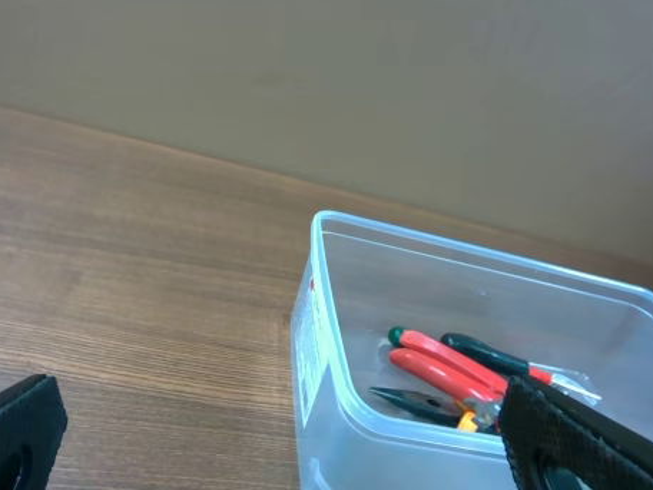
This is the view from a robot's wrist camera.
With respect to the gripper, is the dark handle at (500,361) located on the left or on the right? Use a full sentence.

With respect to the fingers, the dark handle at (500,361) is located on the right.

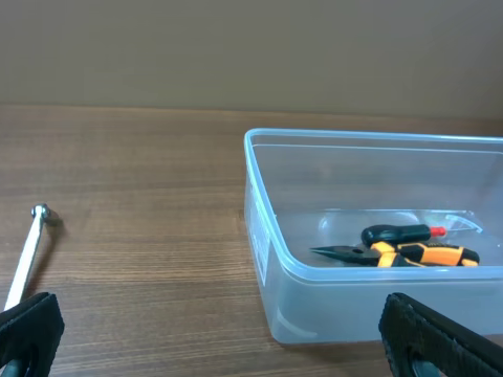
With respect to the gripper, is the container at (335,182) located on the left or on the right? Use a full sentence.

With respect to the fingers, the container at (335,182) is located on the right.

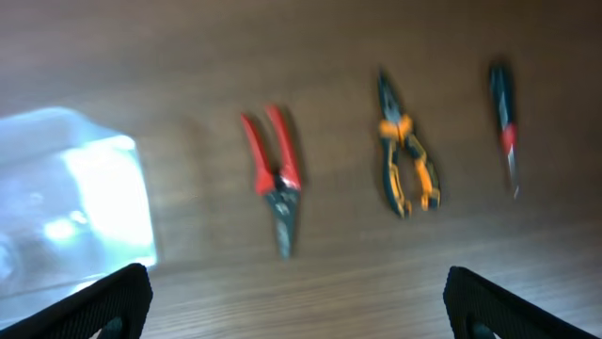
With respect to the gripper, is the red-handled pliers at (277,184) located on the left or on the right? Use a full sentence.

With respect to the fingers, the red-handled pliers at (277,184) is located on the left.

